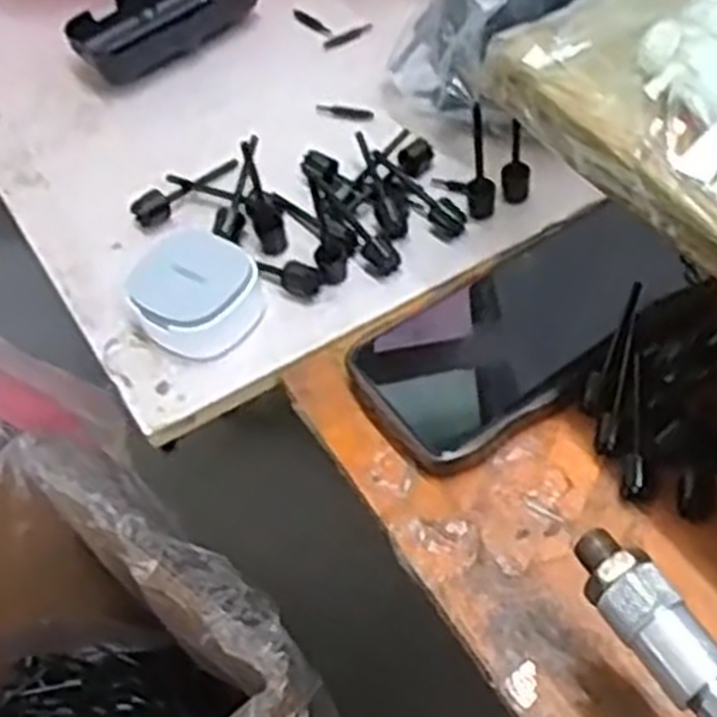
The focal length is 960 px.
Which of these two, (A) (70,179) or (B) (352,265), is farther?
(A) (70,179)

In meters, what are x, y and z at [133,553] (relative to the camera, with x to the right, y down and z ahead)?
(-0.159, 0.144, 0.705)

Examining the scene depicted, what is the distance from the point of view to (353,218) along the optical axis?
495mm

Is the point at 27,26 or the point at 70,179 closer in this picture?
the point at 70,179

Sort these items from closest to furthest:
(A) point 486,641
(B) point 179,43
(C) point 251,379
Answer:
(A) point 486,641 → (C) point 251,379 → (B) point 179,43

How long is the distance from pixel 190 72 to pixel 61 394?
1.805ft

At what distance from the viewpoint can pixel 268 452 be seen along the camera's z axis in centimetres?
107.3

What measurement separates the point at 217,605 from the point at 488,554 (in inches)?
13.18

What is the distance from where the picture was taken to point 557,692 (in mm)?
336

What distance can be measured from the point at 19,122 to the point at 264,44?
147 millimetres

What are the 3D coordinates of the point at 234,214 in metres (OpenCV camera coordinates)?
(-0.059, -0.069, 0.500)

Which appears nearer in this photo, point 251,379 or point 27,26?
point 251,379

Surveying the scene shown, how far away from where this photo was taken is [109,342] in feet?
1.557

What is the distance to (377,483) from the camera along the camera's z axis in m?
0.403

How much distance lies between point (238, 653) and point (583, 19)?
46.0cm

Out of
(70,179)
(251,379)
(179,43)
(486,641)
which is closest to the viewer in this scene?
(486,641)

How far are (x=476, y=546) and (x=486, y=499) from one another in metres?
0.021

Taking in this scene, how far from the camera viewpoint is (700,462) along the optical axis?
37.5cm

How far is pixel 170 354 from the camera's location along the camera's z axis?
1.520ft

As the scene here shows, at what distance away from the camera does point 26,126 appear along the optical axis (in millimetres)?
582

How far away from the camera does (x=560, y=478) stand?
1.281 feet

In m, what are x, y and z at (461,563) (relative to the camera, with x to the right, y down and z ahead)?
(0.042, 0.083, 0.376)

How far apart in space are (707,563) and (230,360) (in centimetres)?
23.4
